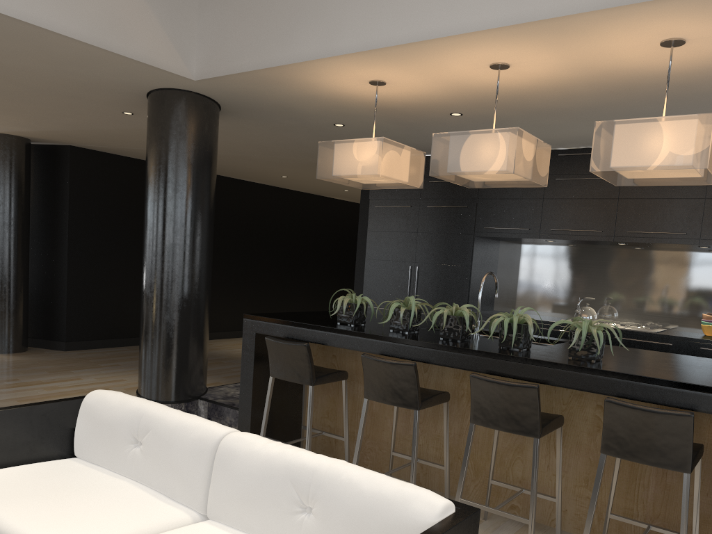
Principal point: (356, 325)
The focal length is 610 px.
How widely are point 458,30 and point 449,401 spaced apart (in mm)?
2216

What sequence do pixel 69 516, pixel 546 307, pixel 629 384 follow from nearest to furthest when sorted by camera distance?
1. pixel 69 516
2. pixel 629 384
3. pixel 546 307

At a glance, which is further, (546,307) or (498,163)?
(546,307)

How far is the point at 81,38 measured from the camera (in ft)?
12.6

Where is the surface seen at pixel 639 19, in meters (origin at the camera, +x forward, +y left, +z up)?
(2.93, -1.35, 1.46)

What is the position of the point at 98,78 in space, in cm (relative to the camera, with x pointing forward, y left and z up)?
(470, 197, 189)

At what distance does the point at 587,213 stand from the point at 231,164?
5.08 metres

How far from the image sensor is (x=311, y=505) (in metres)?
2.08

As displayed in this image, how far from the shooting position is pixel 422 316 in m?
7.04

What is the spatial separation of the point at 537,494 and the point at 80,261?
7063 mm

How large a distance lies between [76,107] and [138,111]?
0.59 meters

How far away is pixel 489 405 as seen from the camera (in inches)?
125

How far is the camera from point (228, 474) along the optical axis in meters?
2.29

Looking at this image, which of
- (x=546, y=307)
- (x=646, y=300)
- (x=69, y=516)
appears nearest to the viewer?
(x=69, y=516)

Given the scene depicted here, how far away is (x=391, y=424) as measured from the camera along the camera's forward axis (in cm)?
432

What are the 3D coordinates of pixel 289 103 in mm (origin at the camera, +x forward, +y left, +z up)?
(5044, 546, 1823)

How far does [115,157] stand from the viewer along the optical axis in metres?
8.57

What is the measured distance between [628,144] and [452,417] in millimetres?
1932

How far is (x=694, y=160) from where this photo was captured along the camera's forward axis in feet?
9.52

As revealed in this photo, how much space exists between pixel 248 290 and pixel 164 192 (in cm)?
602

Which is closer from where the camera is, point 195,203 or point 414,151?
point 414,151

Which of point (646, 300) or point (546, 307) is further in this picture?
point (546, 307)

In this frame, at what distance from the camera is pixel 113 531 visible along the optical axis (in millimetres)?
2127
